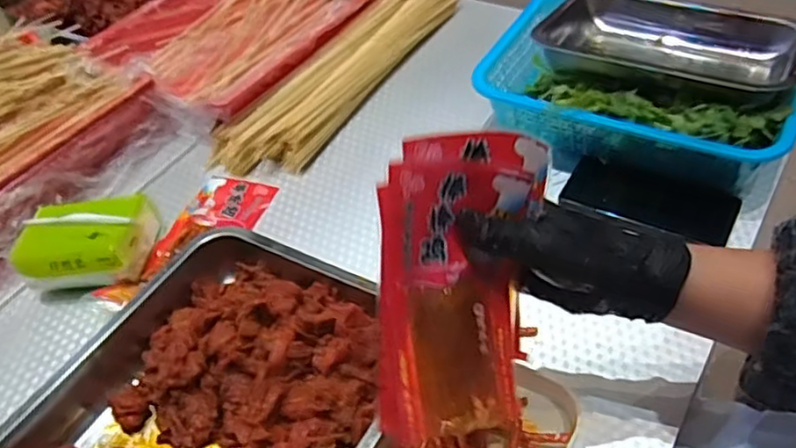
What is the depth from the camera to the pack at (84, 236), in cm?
62.6
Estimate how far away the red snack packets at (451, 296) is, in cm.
38.2
